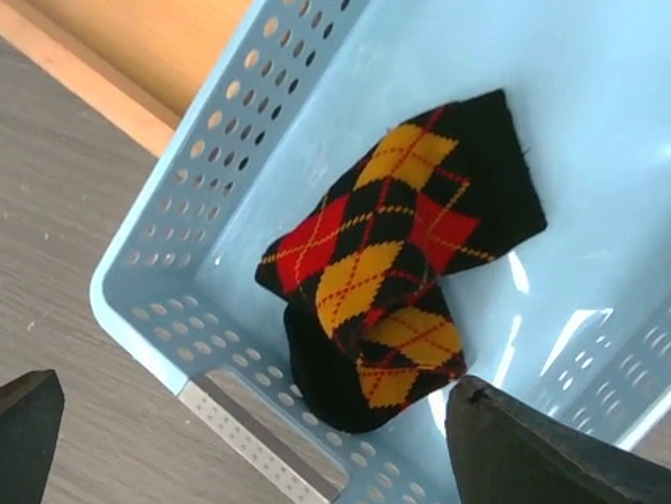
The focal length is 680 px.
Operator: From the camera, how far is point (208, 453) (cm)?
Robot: 37 cm
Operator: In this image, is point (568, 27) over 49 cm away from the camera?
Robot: nope
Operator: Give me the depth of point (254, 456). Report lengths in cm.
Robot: 28 cm
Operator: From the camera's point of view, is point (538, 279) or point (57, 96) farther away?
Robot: point (57, 96)
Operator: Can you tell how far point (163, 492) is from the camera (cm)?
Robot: 38 cm
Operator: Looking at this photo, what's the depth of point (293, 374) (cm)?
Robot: 33 cm
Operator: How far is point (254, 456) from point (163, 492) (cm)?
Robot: 14 cm
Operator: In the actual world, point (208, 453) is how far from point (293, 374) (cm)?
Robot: 9 cm
